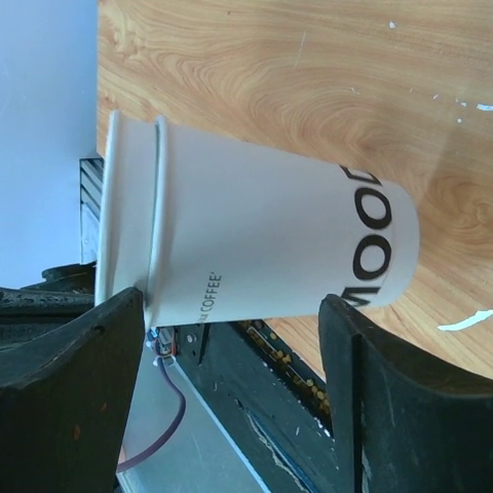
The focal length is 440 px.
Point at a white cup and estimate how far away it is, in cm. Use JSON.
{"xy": [248, 228], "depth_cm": 15.5}
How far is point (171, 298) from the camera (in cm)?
15.3
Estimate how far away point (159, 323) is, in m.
0.162
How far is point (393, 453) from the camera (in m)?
0.068
